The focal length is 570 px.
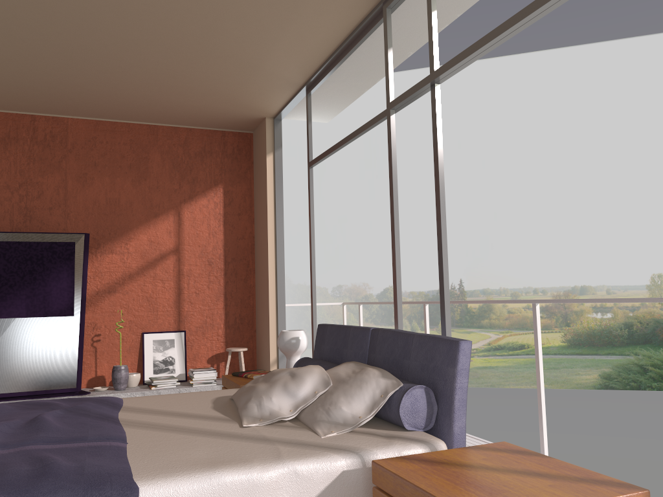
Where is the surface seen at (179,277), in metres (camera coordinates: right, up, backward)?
(-1.70, -0.32, -6.43)

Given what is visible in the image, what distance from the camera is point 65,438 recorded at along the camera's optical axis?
7.56ft

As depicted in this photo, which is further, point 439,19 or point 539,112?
point 539,112

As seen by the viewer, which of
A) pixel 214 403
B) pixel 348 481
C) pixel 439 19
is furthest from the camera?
pixel 439 19

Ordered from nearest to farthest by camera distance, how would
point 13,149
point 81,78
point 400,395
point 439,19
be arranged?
point 400,395 < point 439,19 < point 81,78 < point 13,149

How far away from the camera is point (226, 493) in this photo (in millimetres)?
1872

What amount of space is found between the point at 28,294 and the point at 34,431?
3527 millimetres

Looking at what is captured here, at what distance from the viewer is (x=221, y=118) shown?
6.37 m

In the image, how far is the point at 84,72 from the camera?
5014mm

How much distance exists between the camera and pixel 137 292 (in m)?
6.25

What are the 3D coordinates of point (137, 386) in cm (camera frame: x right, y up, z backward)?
(-202, -144, -599)

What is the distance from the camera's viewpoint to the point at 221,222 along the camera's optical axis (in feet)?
21.9

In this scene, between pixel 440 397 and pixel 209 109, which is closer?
pixel 440 397

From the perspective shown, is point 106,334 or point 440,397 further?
point 106,334

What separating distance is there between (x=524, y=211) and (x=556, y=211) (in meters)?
1.12

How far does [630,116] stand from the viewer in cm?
2077

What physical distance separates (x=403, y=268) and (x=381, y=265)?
0.90 metres

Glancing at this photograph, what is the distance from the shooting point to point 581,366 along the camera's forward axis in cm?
2063

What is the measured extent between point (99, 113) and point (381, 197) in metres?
17.9

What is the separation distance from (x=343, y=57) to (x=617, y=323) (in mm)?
19121

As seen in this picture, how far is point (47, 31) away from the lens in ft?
14.0

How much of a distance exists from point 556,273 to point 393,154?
19084 mm

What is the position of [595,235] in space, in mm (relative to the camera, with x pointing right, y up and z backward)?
(9569, 481, -20824)
